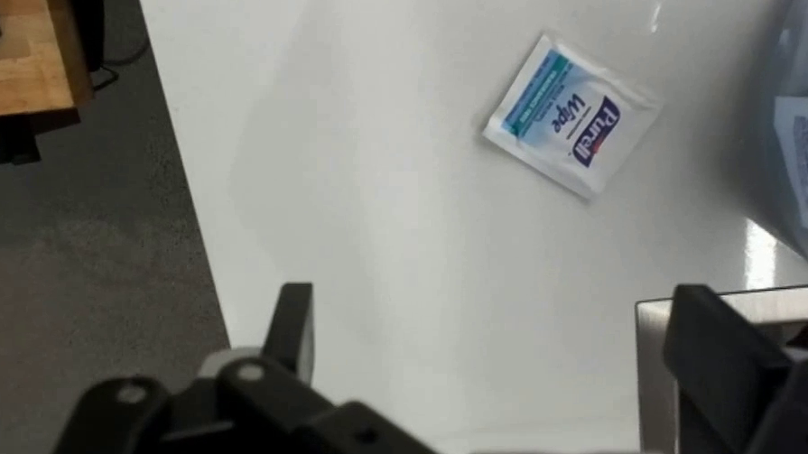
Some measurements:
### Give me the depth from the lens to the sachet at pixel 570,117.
27.9 centimeters.

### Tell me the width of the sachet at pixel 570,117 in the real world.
6.0 centimeters.

